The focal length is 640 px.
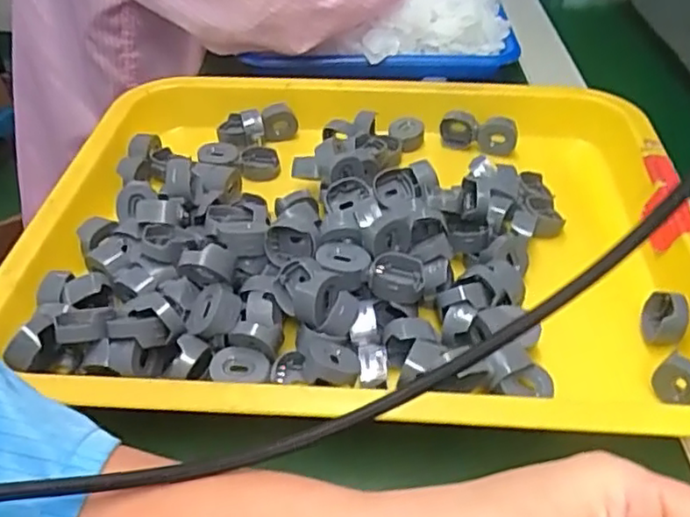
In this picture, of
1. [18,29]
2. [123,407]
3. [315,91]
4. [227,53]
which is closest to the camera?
[123,407]

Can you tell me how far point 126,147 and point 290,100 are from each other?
5.18 inches

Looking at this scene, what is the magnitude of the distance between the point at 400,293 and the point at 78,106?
0.510 metres

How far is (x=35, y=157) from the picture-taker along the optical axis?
0.755m

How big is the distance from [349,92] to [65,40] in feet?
1.068

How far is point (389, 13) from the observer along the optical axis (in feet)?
1.751

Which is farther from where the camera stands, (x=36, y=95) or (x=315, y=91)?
(x=36, y=95)

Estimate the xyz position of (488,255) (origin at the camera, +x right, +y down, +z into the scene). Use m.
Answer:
(0.080, -0.002, 0.357)

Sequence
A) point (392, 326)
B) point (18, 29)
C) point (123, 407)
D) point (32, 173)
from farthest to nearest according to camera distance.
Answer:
point (32, 173) → point (18, 29) → point (392, 326) → point (123, 407)

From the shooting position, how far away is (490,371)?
296mm

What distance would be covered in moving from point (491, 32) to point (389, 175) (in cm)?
22.7

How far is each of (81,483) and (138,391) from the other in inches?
3.33

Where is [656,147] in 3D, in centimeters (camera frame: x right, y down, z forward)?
(20.6, -7.4, 42.2)

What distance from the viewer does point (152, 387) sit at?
0.288 m

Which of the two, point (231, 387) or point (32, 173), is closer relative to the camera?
point (231, 387)

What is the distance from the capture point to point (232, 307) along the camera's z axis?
12.72 inches

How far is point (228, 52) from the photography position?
547mm

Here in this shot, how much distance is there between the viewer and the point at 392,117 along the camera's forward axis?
0.485 meters

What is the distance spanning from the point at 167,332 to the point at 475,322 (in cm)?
15.1

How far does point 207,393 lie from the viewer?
0.285 metres

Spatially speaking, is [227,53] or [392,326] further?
[227,53]

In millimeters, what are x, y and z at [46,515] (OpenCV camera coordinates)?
(-96, 82, 208)

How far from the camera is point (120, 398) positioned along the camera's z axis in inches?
11.22
